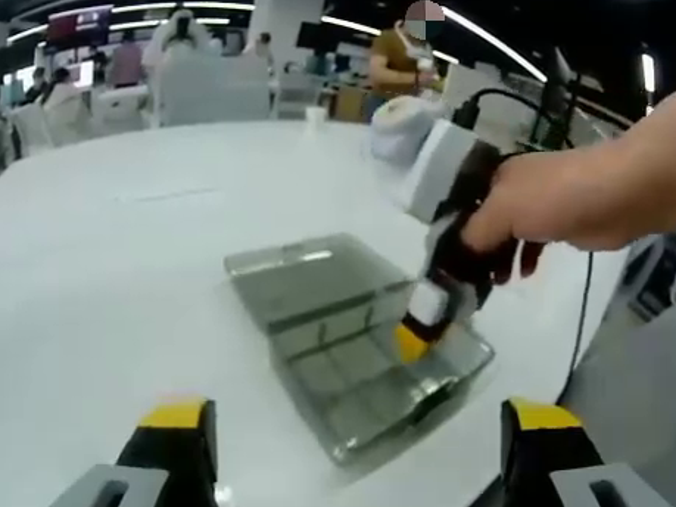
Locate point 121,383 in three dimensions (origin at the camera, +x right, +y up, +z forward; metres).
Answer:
(-0.186, -0.106, 0.202)

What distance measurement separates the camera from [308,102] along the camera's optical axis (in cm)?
284.2

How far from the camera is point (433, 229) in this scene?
183 millimetres

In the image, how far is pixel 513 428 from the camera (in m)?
0.081

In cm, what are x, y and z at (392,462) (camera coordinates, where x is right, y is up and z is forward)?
(3.9, -15.5, 19.4)

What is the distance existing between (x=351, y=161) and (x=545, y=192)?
68.8 cm

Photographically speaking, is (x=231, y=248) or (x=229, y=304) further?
(x=231, y=248)

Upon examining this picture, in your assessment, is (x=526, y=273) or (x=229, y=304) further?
(x=229, y=304)

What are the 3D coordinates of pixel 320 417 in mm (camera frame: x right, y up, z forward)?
(-15, -126, 218)

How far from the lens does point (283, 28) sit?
13.549ft

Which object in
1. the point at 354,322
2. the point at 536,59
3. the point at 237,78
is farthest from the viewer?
the point at 536,59

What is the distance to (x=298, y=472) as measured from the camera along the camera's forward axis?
0.179 metres

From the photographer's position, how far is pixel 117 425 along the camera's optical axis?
17.1cm

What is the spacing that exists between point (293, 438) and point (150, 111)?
7.162ft

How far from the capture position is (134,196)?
469mm

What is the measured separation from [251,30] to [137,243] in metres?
5.217

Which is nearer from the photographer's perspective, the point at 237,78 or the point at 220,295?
the point at 220,295

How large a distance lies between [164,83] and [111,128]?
145.5cm

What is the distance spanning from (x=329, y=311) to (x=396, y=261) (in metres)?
0.182

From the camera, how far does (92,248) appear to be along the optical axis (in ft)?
1.105

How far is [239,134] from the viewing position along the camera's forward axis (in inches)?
34.95

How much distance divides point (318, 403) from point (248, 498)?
0.098 meters

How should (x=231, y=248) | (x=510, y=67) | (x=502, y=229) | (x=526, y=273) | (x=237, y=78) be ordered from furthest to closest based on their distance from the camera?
(x=510, y=67), (x=237, y=78), (x=231, y=248), (x=526, y=273), (x=502, y=229)
